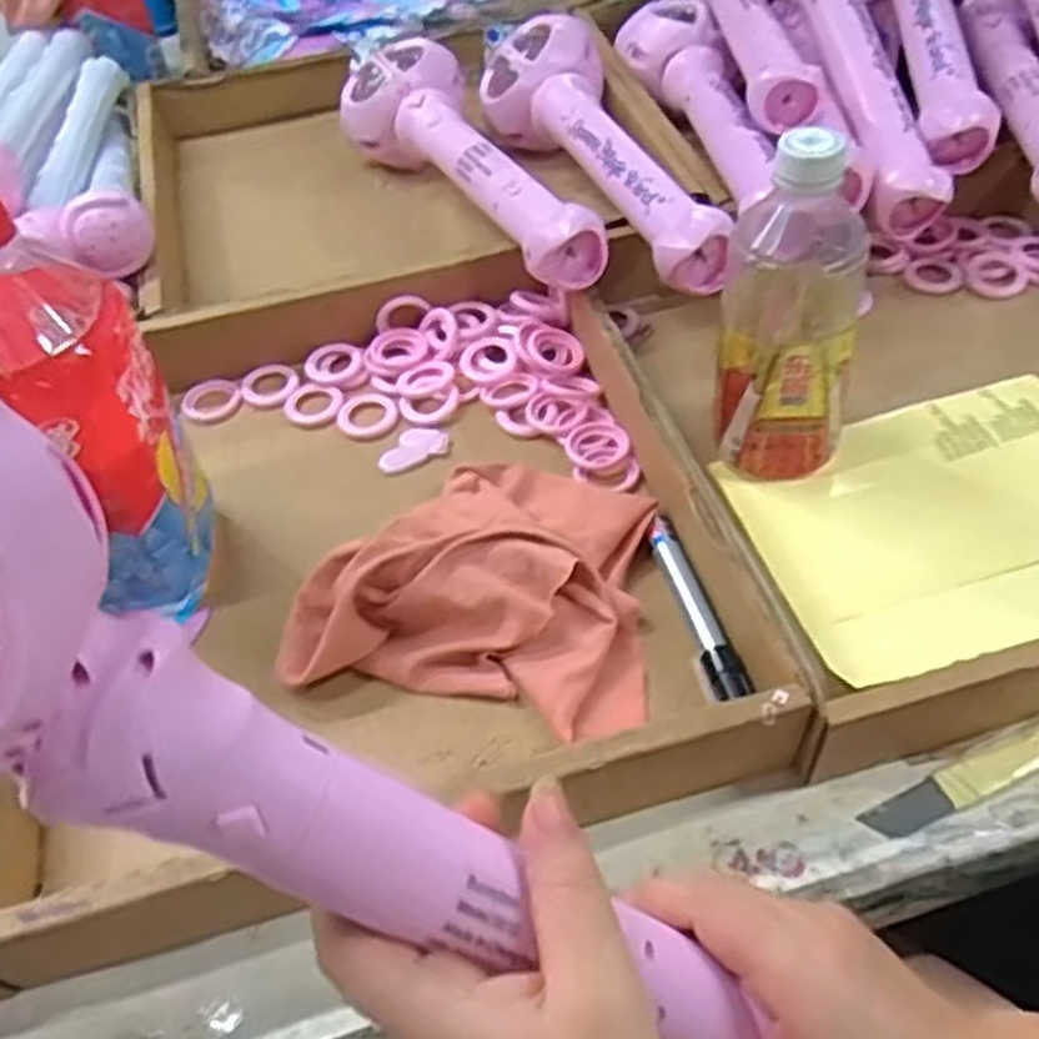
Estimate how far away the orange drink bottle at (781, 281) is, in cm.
49.6
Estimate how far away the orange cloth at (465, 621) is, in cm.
49.7
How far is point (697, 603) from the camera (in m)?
0.472
